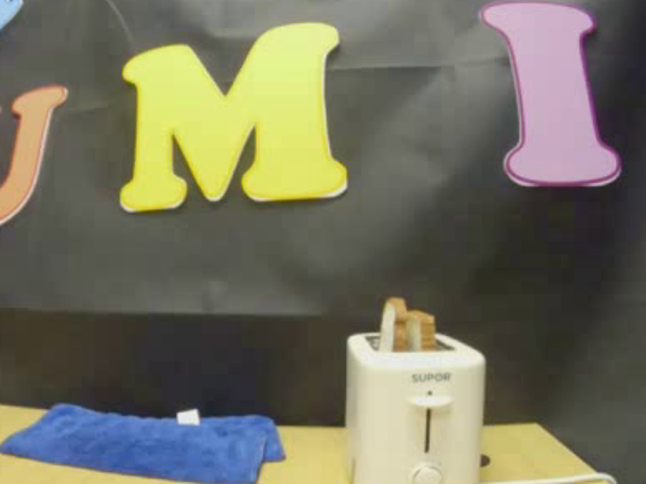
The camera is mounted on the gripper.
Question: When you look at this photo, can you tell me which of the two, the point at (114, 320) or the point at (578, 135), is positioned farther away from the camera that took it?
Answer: point at (114, 320)

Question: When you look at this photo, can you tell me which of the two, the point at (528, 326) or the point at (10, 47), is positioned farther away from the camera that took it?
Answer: point at (10, 47)

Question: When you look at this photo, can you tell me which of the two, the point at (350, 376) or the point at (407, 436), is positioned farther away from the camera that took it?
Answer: point at (350, 376)

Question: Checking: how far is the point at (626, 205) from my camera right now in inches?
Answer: 25.4

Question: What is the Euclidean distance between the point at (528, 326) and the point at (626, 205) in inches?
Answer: 9.1

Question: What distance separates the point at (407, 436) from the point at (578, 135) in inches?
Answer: 19.2

